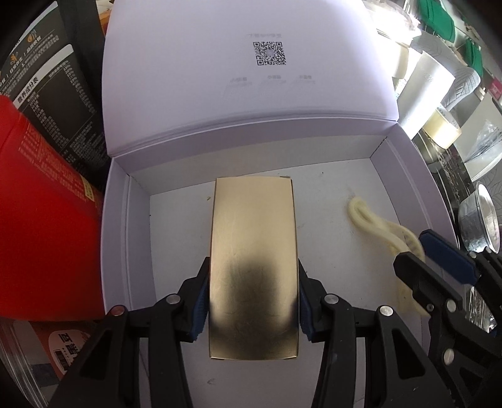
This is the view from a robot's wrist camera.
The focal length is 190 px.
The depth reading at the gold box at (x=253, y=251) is nine centimetres.
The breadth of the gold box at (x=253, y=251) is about four centimetres.
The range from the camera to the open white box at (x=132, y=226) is eleven centimetres.
